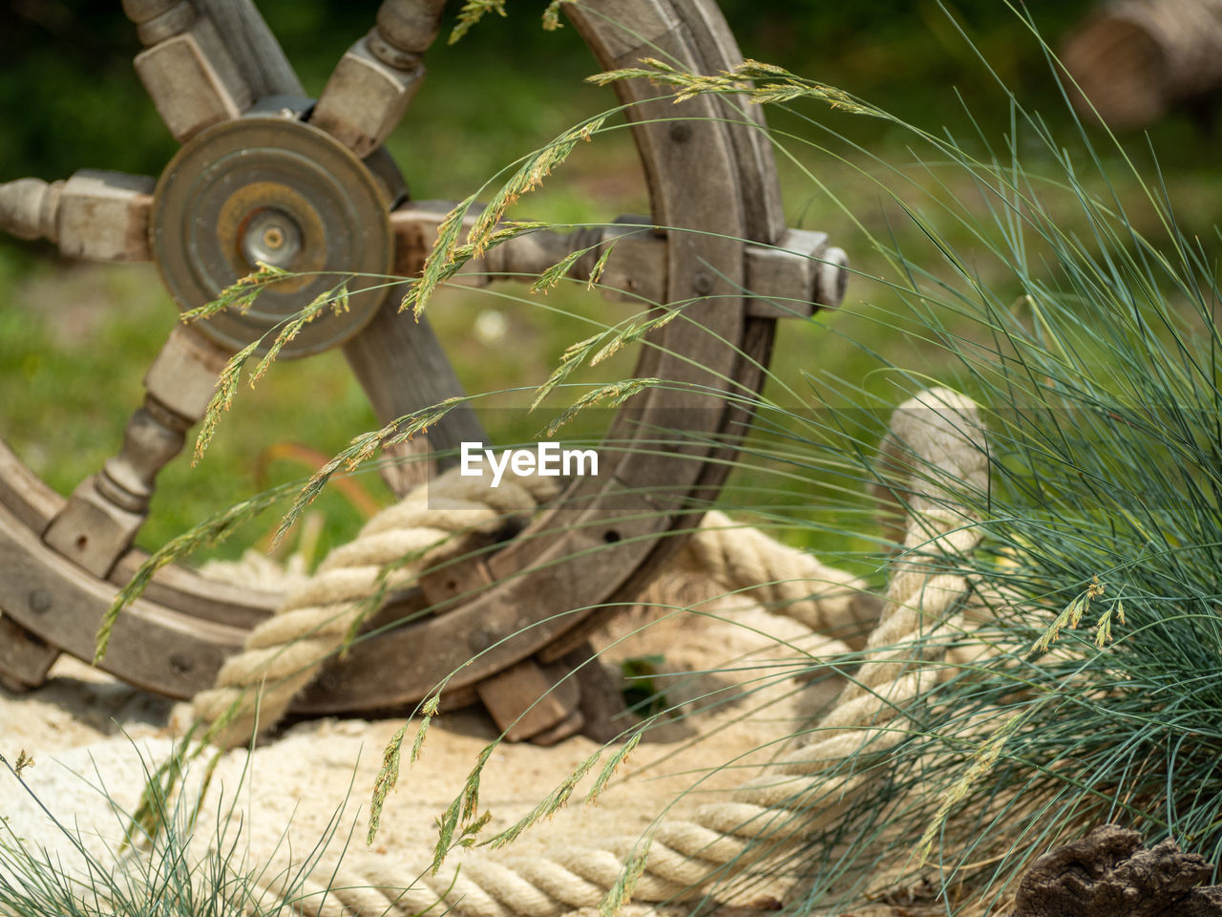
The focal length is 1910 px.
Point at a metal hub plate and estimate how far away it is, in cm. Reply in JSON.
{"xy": [274, 226], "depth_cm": 111.6}
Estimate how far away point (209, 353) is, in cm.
113.5
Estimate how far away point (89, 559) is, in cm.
114.9
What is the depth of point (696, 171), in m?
1.063
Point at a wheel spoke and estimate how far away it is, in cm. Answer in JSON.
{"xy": [629, 260], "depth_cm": 108.4}
